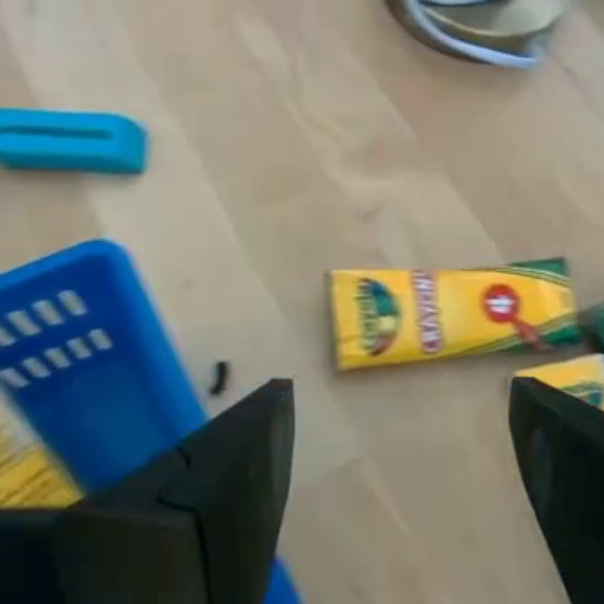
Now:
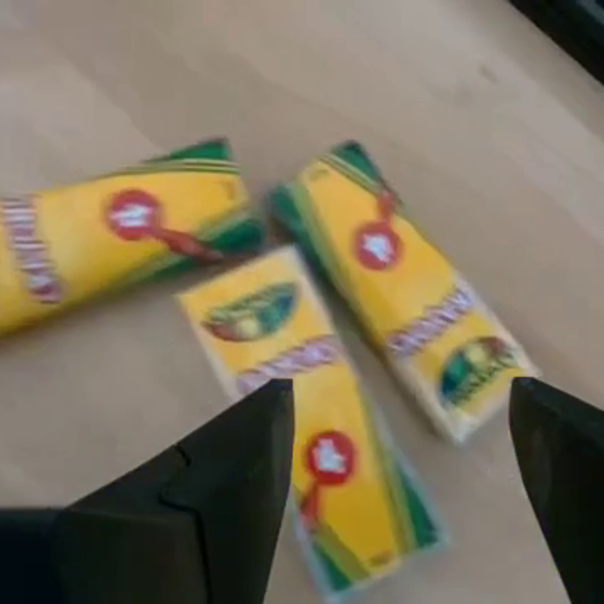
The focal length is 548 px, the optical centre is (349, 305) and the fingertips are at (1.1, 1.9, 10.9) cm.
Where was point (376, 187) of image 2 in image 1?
out of view
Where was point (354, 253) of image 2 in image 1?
out of view
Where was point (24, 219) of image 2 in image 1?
[426, 288]
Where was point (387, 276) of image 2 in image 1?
out of view
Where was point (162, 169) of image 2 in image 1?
[523, 273]
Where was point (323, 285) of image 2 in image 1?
out of view
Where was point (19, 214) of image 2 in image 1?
[423, 283]
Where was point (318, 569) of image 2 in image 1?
out of view
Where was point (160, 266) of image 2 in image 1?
[505, 345]
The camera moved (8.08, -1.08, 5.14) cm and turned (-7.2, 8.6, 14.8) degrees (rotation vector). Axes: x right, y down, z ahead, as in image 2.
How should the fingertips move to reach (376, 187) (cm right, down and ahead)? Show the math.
Same point in image 1: out of view, so can't triangulate
Estimated depth ≈ 16.9 cm
Right of the camera = (x - centre x) · depth / focal length = (376 - 349) · 16.9 / 548 = 0.8 cm
Down from the camera = (y - centre y) · depth / focal length = (187 - 305) · 16.9 / 548 = -3.6 cm
From the fingertips = (right, down, depth) - fingertips = (0.8, -3.6, 16.9) - (1.1, 1.9, 10.9) = (-0.3, -5.5, 6.0) cm
If I closed now, would that point be between the fingertips? no
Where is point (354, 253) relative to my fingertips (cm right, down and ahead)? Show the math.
Same point in image 1: out of view, so can't triangulate
Estimated depth ≈ 16.2 cm
Right of the camera = (x - centre x) · depth / focal length = (354 - 349) · 16.2 / 548 = 0.1 cm
Down from the camera = (y - centre y) · depth / focal length = (253 - 305) · 16.2 / 548 = -1.5 cm
From the fingertips = (right, down, depth) - fingertips = (0.1, -1.5, 16.2) - (1.1, 1.9, 10.9) = (-1.0, -3.4, 5.3) cm
If I closed now, would that point be between the fingertips? no
